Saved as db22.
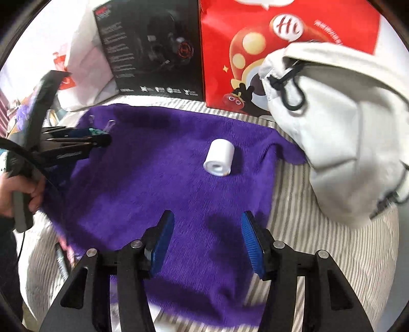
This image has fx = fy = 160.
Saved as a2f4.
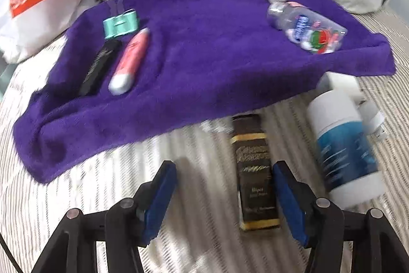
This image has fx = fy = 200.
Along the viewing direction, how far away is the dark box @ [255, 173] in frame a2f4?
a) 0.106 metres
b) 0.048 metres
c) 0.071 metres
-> a
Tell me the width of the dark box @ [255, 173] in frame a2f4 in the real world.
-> 0.021 metres
